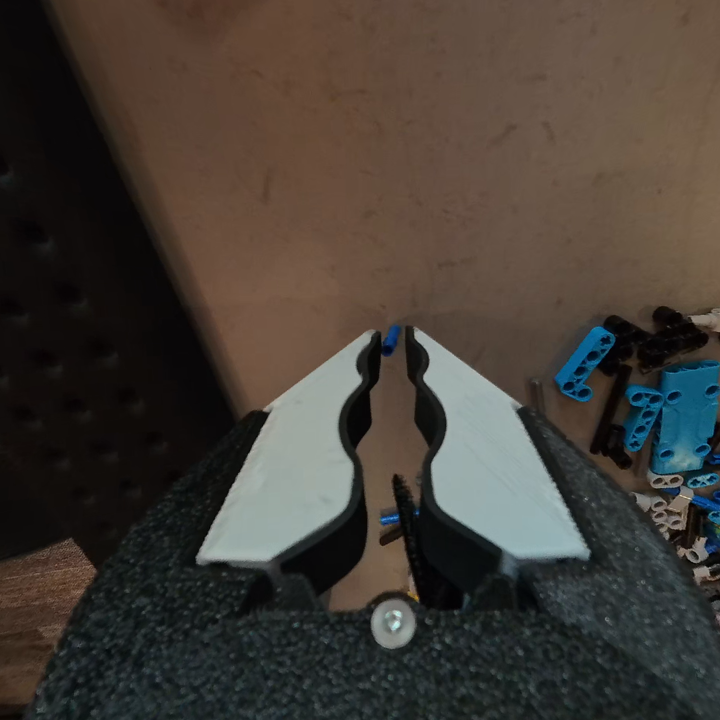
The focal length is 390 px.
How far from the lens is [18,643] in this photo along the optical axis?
1537 mm

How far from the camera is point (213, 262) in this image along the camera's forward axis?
0.17 m

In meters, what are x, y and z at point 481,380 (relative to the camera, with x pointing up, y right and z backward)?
(-0.006, 0.033, -0.102)

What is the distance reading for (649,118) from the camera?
12.9cm

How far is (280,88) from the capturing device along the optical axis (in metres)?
0.14

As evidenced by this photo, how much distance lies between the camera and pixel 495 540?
63 mm

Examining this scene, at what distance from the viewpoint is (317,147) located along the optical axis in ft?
0.47

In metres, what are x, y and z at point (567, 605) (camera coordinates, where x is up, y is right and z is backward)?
(-0.036, 0.030, -0.053)

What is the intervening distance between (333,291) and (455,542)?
11.8cm

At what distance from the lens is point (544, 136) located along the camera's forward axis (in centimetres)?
13.5

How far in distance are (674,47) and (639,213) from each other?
5.0cm

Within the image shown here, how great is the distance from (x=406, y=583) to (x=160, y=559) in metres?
0.21

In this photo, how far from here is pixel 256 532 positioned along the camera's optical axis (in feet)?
0.22

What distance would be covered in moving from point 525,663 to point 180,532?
0.06m

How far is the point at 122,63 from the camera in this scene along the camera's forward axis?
141 mm

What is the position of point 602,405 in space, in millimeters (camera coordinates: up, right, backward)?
(-22, 115, -173)
